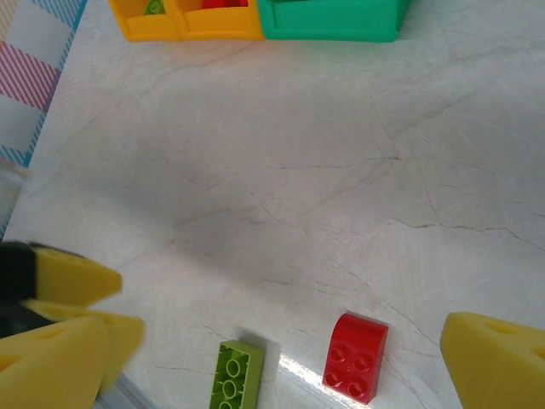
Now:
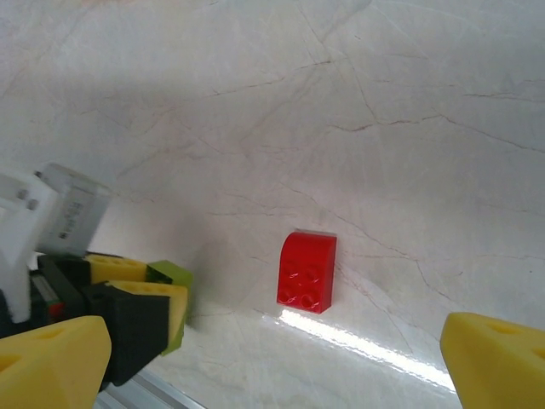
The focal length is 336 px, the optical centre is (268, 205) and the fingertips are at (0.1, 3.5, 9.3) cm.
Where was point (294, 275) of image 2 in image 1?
[344, 360]
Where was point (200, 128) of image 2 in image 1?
[263, 195]
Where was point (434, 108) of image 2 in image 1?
[499, 221]
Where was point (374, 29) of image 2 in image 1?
[444, 137]
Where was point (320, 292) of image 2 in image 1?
[369, 383]
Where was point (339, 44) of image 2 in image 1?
[408, 144]
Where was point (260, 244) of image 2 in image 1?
[309, 319]
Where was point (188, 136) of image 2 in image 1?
[250, 201]
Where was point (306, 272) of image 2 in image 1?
[356, 359]
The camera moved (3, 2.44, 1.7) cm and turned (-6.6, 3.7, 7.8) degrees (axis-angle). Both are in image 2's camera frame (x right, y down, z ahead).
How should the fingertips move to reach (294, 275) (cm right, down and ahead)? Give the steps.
In image 1: (344, 360)
Lens distortion: small
Corrected for the turn = (344, 360) rotated by (6.6, -3.7, -7.8) degrees = (335, 304)
Shift in x = 335 - 294 = 41 px
Pixels from centre = 335 - 268 = 67 px
Depth = (focal length * move right - pixels from centre * move ahead) / shift = (336 * 3 - 67 * 1.7) / 41 = (1008 - 113.9) / 41 = 894.1 / 41 = 21.8 cm
Right of the camera = (x - centre x) * depth / focal length = (294 - 268) * 21.8 / 336 = 1.7 cm
Down from the camera = (y - centre y) * depth / focal length = (275 - 205) * 21.8 / 336 = 4.5 cm
Offset = (right, down, depth) - fingertips = (1.7, 4.5, 21.8) - (0.1, 3.5, 9.3) = (1.6, 1.0, 12.5) cm
Between the fingers? no
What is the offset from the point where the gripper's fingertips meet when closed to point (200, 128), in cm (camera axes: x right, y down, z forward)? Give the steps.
In image 1: (263, 195)
Lens distortion: small
Corrected for the turn = (263, 195) rotated by (6.6, -3.7, -7.8) degrees = (237, 158)
Shift in x = 237 - 200 = 37 px
Pixels from centre = 237 - 268 = -31 px
Depth = (focal length * move right - pixels from centre * move ahead) / shift = (336 * 3 - (-31) * 1.7) / 37 = (1008 - (-52.7)) / 37 = 1060.7 / 37 = 28.7 cm
Right of the camera = (x - centre x) * depth / focal length = (200 - 268) * 28.7 / 336 = -5.8 cm
Down from the camera = (y - centre y) * depth / focal length = (128 - 205) * 28.7 / 336 = -6.6 cm
Offset = (right, down, depth) - fingertips = (-5.8, -6.6, 28.7) - (0.1, 3.5, 9.3) = (-5.9, -10.1, 19.4) cm
Between the fingers? no
